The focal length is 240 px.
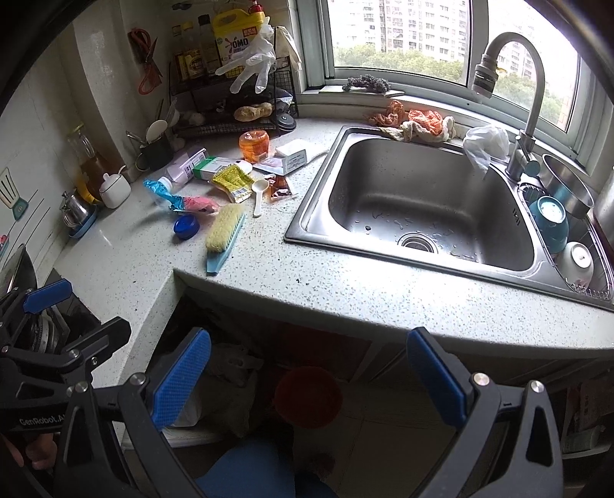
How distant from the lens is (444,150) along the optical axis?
452 millimetres

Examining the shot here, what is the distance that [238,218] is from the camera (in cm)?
32.7

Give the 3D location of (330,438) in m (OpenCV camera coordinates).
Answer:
(0.080, 0.685, 0.715)

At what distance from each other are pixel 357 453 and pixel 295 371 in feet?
1.477

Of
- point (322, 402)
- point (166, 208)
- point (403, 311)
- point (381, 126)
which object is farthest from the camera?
point (322, 402)

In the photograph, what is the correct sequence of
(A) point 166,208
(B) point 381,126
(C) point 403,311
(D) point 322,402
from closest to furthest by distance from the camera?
(C) point 403,311 → (A) point 166,208 → (B) point 381,126 → (D) point 322,402

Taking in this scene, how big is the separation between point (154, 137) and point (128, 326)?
0.592 m

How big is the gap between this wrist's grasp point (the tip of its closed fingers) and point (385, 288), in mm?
151

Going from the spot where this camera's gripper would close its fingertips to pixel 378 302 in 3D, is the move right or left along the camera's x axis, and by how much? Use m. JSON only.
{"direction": "right", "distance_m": 0.074}

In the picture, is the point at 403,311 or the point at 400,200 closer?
the point at 403,311

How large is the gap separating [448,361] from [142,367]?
369mm

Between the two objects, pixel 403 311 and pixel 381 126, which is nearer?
pixel 403 311

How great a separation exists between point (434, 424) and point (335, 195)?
0.934 metres

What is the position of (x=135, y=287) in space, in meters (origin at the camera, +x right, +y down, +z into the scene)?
(-0.276, 0.039, 0.291)

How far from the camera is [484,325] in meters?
0.208

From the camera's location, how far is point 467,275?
247 millimetres

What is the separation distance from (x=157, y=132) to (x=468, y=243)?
87.0 centimetres

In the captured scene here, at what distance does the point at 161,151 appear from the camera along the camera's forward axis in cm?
50.3

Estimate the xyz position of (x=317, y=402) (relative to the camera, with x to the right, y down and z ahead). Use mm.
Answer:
(28, 505, 734)

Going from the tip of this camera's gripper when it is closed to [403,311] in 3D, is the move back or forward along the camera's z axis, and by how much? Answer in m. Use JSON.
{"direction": "forward", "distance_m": 0.106}

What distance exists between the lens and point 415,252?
27.4cm

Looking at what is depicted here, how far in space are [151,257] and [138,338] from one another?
0.141 meters

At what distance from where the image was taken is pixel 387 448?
65.7 centimetres

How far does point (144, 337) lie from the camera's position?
257 millimetres

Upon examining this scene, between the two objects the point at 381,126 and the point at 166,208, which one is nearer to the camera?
the point at 166,208

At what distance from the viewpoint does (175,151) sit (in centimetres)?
57.6

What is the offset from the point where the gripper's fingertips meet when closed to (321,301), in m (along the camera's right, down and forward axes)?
(0.012, 0.006, 0.125)
